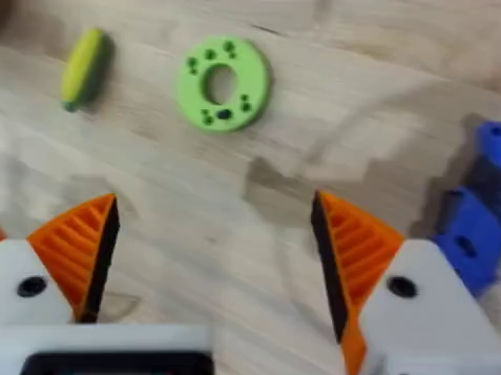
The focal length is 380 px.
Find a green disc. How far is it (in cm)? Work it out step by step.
Position in the image: (230, 51)
Edges: (223, 37), (223, 131)
Size in the image = 131 − 37 = 94 px
True size ≈ 8.5 cm
Distance from the camera = focal length × true size ÷ size in the image = 380 × 8.5 ÷ 94 = 34.4 cm
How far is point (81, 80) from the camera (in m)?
0.404
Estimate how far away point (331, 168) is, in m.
0.345
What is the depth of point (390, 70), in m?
0.316
